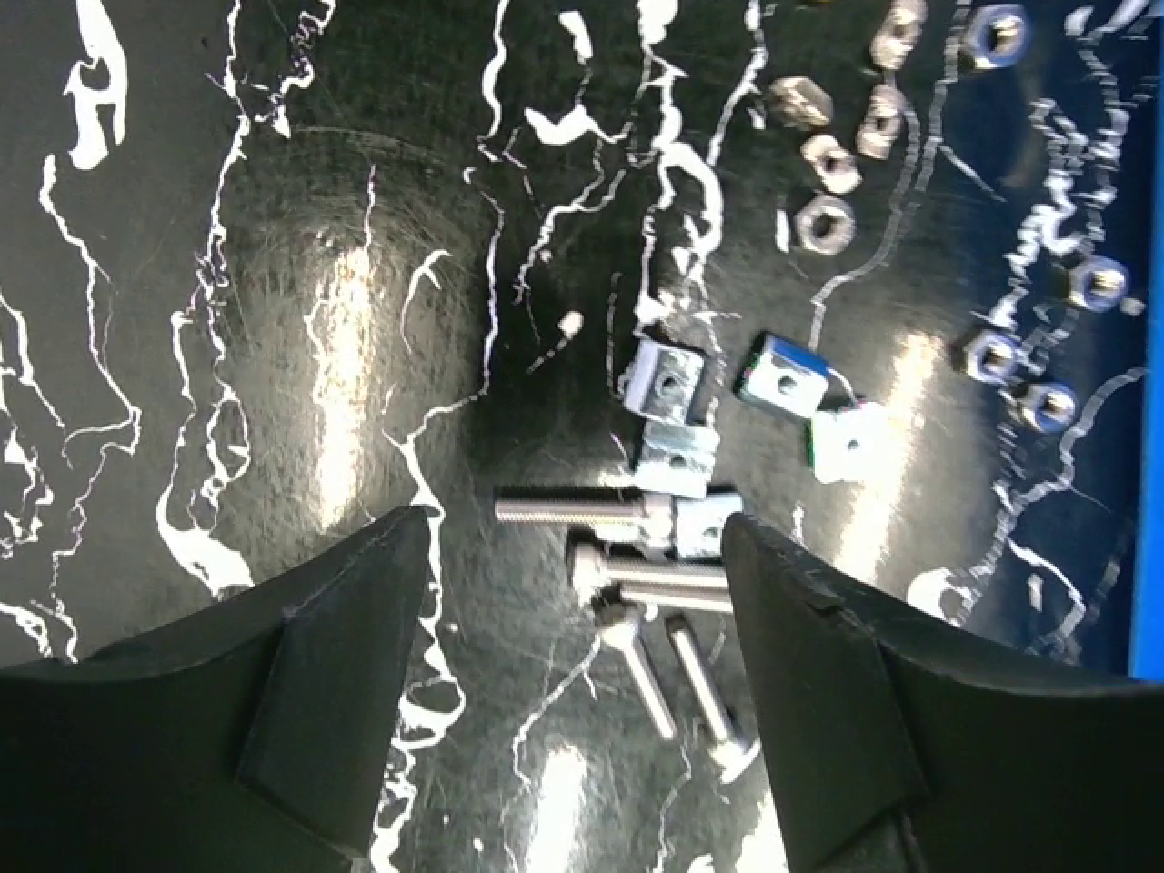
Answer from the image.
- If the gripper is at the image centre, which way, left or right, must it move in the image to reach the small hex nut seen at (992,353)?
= right
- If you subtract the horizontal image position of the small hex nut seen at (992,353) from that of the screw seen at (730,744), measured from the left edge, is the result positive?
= no
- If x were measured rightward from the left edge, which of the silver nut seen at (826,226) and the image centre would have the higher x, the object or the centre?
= the object
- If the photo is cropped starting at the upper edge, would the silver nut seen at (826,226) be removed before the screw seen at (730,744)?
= yes
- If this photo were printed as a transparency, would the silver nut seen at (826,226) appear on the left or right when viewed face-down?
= left
